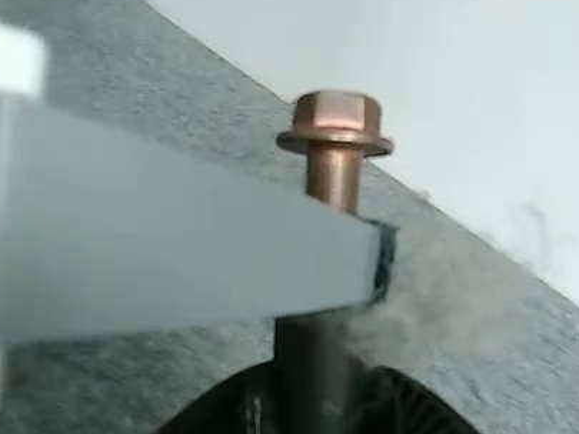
Q: i need the depth for point (326,33)
A. 55 cm B. 121 cm
A: A
Q: Which one is closer to the lens, point (425,370) or point (513,89), in this image?
A. point (425,370) B. point (513,89)
A: A
Q: What's the as-the-crow-flies distance from point (183,93) to point (326,33)?
A. 13 cm B. 7 cm
A: A
Q: Say which is nearer to the lens: point (376,213) or point (183,93).
A. point (376,213) B. point (183,93)
A: A
Q: How far away does point (59,347) sit from the point where this was shot?
A. 48 cm B. 27 cm C. 9 cm D. 15 cm
A: B
